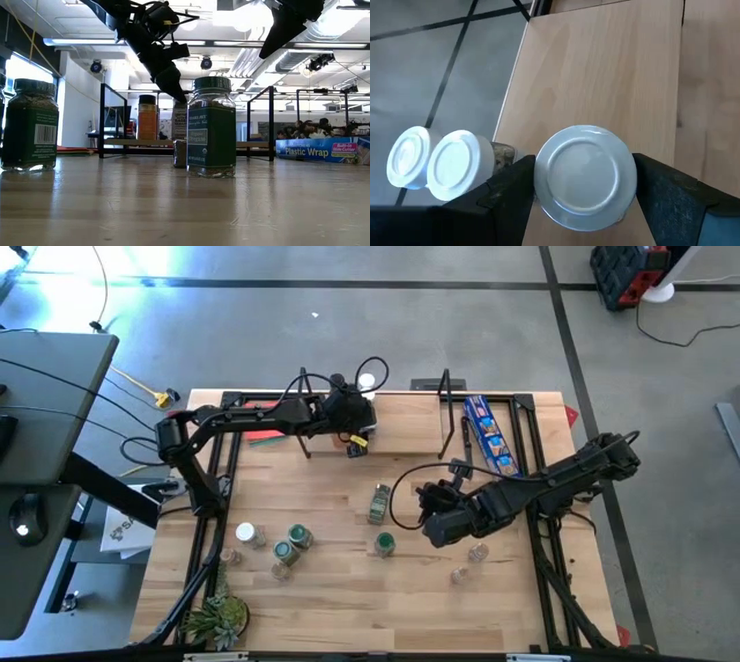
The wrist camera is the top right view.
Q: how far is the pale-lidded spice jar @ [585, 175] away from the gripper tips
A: 1.7 cm
